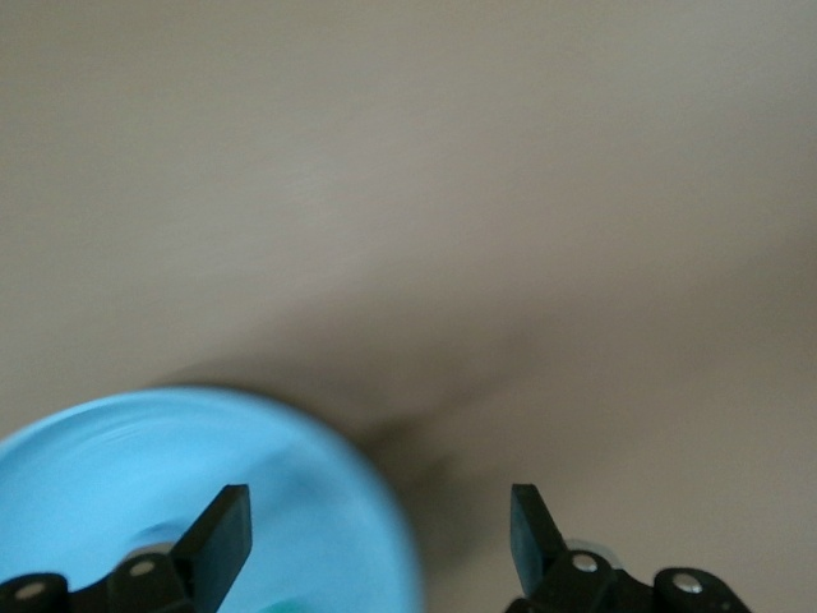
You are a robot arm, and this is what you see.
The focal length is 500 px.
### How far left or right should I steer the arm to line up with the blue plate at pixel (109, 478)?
The side-to-side move that centers the gripper on the blue plate is 4.7 in left.

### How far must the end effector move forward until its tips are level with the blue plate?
The gripper's remaining advance to be level with the blue plate is 1.8 in.

